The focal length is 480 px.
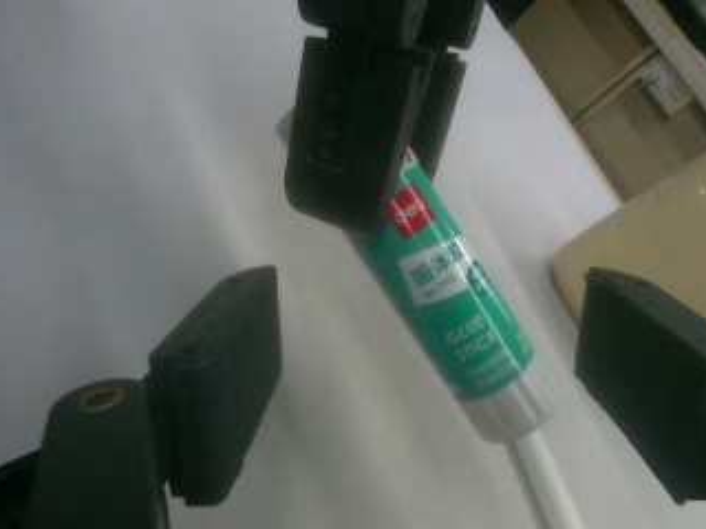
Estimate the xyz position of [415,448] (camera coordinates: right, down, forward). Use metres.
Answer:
(0.023, 0.067, 0.172)

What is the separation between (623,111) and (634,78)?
0.107 m

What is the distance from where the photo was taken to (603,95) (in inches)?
58.72

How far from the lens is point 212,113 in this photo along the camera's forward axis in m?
0.200

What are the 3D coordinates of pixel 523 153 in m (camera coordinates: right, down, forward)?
(0.139, -0.090, 0.379)

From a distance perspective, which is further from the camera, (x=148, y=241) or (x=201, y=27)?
(x=201, y=27)

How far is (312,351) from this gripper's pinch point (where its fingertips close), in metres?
0.068

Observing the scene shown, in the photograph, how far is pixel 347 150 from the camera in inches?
3.82

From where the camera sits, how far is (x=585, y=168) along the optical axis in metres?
0.455

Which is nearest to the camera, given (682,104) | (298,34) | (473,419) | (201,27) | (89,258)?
(473,419)

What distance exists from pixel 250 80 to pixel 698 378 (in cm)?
21.2

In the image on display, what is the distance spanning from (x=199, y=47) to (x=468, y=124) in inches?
7.82

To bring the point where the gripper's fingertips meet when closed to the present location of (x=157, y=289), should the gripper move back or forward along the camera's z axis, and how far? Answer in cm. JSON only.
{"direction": "forward", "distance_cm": 3.7}

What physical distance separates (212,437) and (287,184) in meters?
0.058

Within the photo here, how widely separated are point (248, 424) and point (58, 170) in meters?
0.113

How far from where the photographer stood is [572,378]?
0.254m

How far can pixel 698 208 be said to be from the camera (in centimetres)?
22.4

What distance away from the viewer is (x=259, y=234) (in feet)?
0.595

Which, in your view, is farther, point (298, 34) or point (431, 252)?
point (298, 34)

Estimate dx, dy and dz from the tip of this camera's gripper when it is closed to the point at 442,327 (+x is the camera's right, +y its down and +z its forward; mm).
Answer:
(5, 6, 1)

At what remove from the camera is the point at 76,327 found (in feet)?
0.427

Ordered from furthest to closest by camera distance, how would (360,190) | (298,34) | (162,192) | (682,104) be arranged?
(682,104) > (298,34) > (162,192) > (360,190)

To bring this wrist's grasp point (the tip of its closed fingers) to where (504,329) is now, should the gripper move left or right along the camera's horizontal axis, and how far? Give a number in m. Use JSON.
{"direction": "right", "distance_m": 0.020}

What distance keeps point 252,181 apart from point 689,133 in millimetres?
1594

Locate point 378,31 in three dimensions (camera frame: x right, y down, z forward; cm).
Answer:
(0.4, -3.9, 8.0)

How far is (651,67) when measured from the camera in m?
1.380

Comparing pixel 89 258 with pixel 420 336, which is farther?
pixel 89 258
